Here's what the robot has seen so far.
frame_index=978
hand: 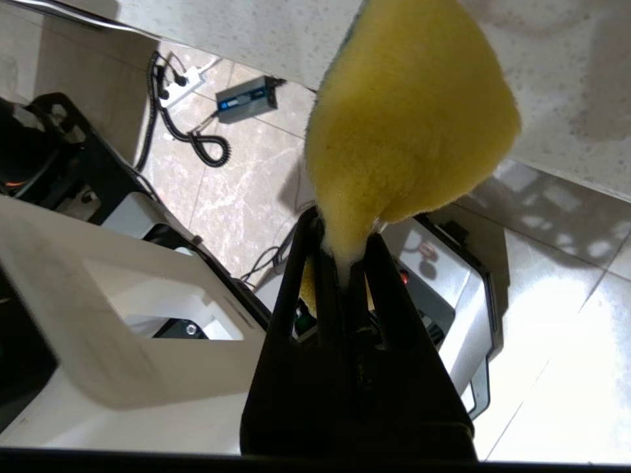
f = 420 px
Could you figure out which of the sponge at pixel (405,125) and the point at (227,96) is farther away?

The point at (227,96) sits farther back.

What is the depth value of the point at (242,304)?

The point at (242,304) sits about 421 millimeters away.

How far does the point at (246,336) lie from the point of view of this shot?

I'd say 357 millimeters.

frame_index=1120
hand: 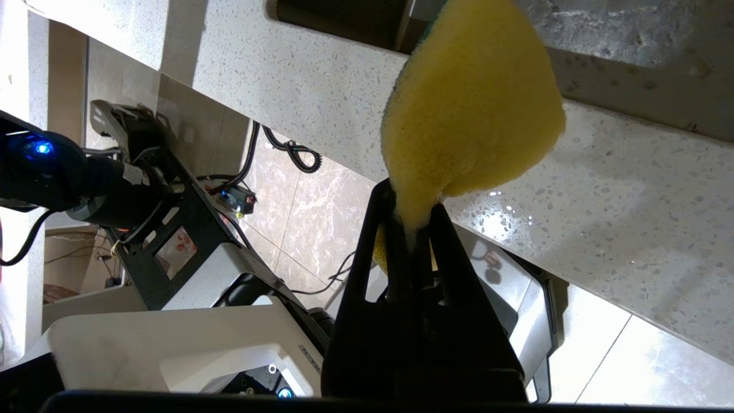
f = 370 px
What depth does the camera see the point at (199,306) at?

Maybe 451 millimeters.

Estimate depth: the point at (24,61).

The camera is 861 millimeters from the point at (24,61).

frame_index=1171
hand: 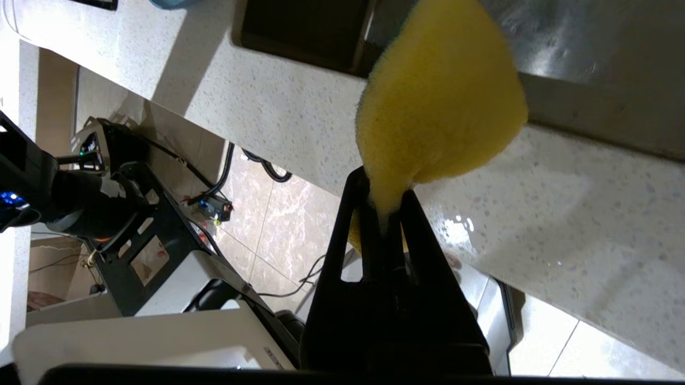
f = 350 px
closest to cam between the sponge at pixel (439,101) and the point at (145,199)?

Going with the sponge at pixel (439,101).

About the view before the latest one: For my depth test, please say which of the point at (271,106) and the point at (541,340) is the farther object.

The point at (541,340), it's more distant.

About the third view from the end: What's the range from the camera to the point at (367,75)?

Roughly 115 millimeters from the viewpoint.

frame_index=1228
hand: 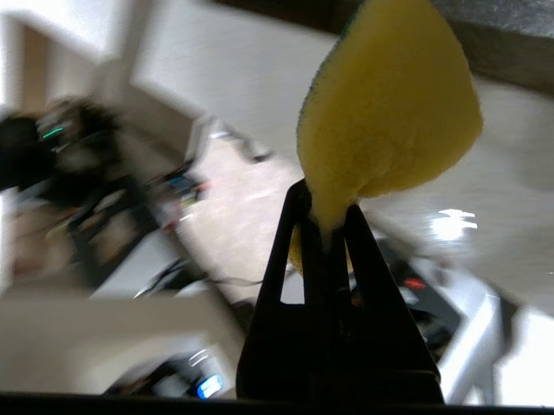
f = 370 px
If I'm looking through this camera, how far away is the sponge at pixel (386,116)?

Around 115 millimeters.

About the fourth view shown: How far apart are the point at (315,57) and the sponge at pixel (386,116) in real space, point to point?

207 millimeters

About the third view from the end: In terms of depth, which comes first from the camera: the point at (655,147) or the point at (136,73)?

It looks like the point at (655,147) is nearer.

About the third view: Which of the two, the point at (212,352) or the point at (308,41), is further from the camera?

It would be the point at (308,41).

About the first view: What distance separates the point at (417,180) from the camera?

It's about 123 millimeters away.

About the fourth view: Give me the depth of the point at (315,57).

Around 300 millimeters.

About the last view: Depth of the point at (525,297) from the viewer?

201 millimeters, roughly.

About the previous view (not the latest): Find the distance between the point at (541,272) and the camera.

I'd say 220 millimeters.

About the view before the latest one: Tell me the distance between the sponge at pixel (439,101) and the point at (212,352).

About 312 millimeters apart.

